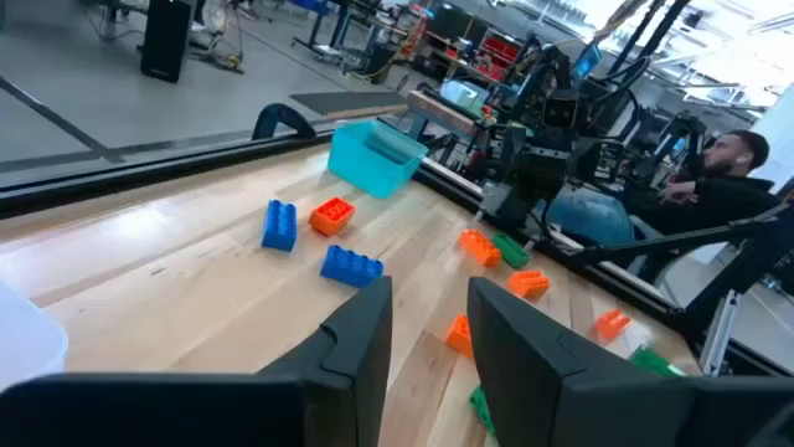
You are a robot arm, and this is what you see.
Operator: Suppose the picture is rotated 360 degrees. Which side of the gripper would the blue brick at x=279, y=236 then be on, left or right?
Robot: Left
Operator: With the camera's rightward direction counted as positive, is the sideways correction the gripper needs to line up with the red-orange block at x=329, y=217 negative or positive?
Robot: Negative
